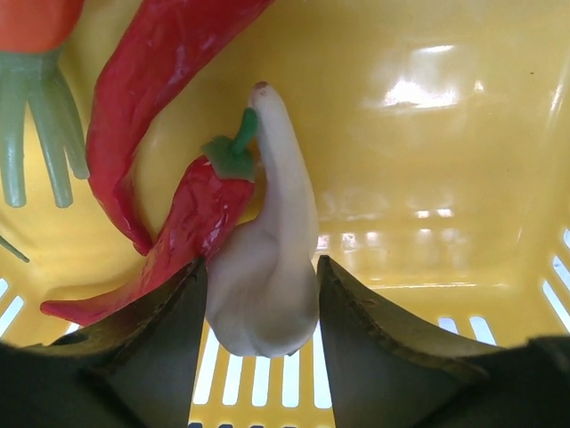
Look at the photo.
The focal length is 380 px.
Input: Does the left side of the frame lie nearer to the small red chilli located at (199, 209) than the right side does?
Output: yes
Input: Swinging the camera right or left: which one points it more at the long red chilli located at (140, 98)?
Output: left
